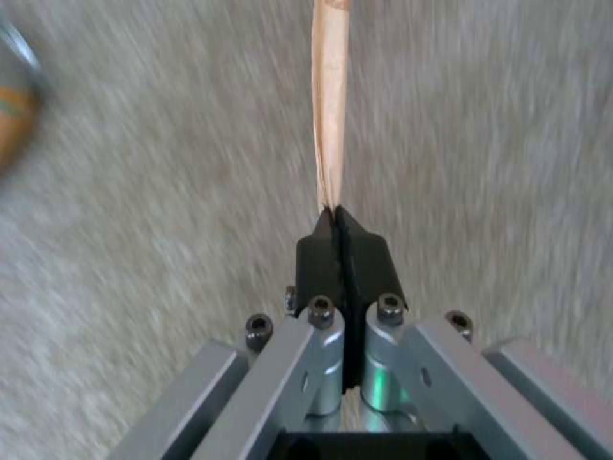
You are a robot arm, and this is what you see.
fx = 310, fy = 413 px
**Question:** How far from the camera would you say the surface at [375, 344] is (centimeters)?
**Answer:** 9 cm.

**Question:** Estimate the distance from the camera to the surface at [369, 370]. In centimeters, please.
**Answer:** 10 cm.

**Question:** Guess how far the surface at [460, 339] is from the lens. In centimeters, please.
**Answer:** 8 cm.

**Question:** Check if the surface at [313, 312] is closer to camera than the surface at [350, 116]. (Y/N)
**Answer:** Y.

